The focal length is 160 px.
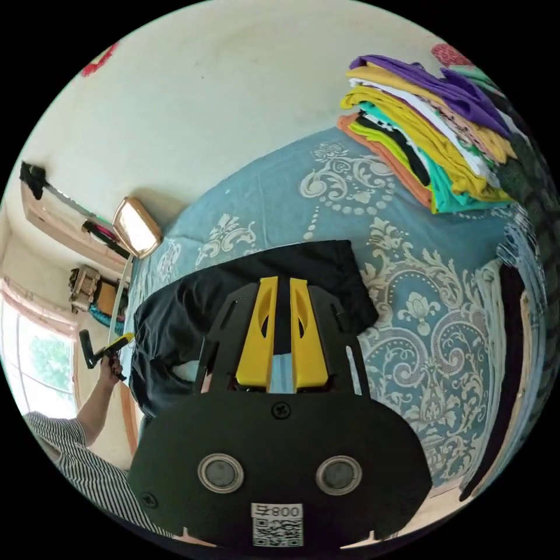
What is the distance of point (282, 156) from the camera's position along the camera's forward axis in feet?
1.38

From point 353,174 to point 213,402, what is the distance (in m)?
0.40

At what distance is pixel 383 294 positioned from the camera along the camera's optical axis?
189 mm

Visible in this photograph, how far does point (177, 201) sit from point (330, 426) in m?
0.92

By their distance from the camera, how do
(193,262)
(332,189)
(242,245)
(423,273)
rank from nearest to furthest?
(423,273) → (332,189) → (242,245) → (193,262)

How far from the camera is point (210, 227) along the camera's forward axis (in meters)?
0.46

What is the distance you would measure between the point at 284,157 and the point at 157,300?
2.058ft

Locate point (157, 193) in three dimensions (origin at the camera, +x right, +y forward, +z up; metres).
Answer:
(-0.598, 0.576, 0.437)

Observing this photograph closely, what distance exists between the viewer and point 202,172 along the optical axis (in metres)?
0.53

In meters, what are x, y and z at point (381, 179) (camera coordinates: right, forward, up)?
(0.191, 0.241, 0.202)

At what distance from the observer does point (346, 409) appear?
0.04 m

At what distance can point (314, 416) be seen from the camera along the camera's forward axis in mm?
43

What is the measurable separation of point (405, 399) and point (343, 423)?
180 mm

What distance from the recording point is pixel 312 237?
273mm

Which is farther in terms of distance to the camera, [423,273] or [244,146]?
[244,146]

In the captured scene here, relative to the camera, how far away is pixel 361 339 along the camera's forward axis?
18.5 cm

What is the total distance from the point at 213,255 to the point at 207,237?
91 millimetres

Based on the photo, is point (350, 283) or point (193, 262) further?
point (193, 262)

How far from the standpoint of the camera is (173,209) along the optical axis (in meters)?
0.68

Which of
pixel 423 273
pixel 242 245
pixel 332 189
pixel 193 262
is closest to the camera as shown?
pixel 423 273

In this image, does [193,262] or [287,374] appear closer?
[287,374]

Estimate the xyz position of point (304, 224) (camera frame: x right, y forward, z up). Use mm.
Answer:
(42, 291, 112)

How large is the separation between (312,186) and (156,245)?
0.82m
